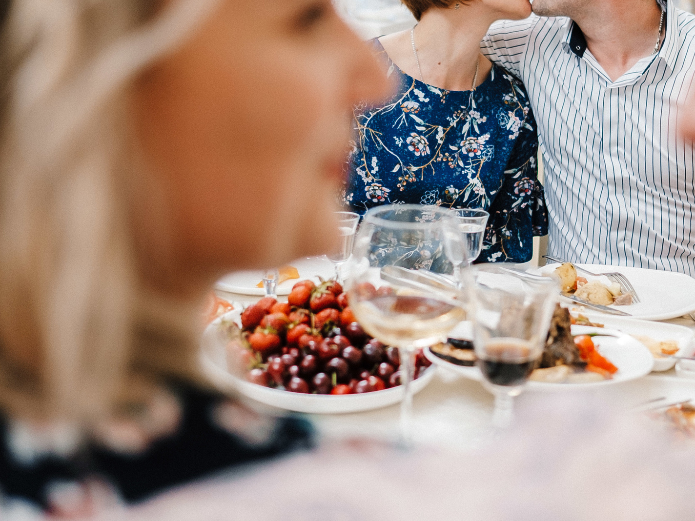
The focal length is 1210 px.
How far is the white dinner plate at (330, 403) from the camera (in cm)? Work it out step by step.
Edge pixels: (200, 340), (428, 384)
Actual size ≈ 25.2 cm
Size in pixels = √((428 - 200)² + (384 - 340)²) = 232 px
Depth = focal length · actual size / size in pixels = 1210 · 25.2 / 232 = 131.4 cm
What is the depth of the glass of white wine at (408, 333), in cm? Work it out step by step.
Edge pixels: (427, 204), (406, 445)
Actual size ≈ 22.3 cm
Size in pixels = √((427 - 406)² + (445 - 204)²) = 242 px
Depth = focal length · actual size / size in pixels = 1210 · 22.3 / 242 = 111.5 cm
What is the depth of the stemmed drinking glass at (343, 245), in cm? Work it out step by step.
Edge pixels: (351, 211), (335, 277)
Actual size ≈ 9.0 cm
Size in pixels = √((351 - 335)² + (277 - 211)²) = 68 px
Depth = focal length · actual size / size in pixels = 1210 · 9.0 / 68 = 160.1 cm
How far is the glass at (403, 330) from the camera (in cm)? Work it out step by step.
Edge pixels: (420, 204), (406, 445)
Actual size ≈ 22.3 cm
Size in pixels = √((420 - 406)² + (445 - 204)²) = 241 px
Depth = focal length · actual size / size in pixels = 1210 · 22.3 / 241 = 112.0 cm
